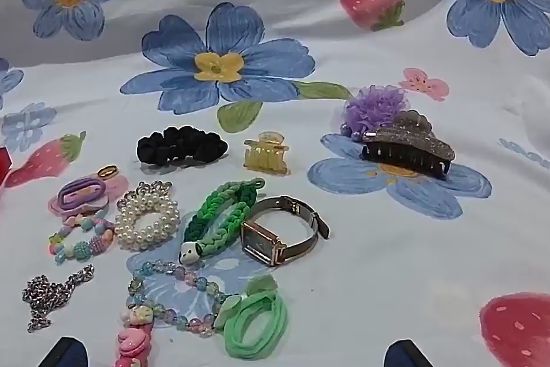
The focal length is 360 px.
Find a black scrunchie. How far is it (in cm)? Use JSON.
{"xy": [180, 147], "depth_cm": 33.9}
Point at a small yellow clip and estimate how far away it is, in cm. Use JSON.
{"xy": [266, 153], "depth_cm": 32.1}
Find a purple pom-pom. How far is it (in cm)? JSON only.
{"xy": [375, 105], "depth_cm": 35.4}
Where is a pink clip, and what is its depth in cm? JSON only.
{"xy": [130, 354], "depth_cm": 19.1}
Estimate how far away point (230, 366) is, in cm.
18.7
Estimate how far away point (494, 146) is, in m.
0.33
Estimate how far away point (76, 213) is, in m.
0.32
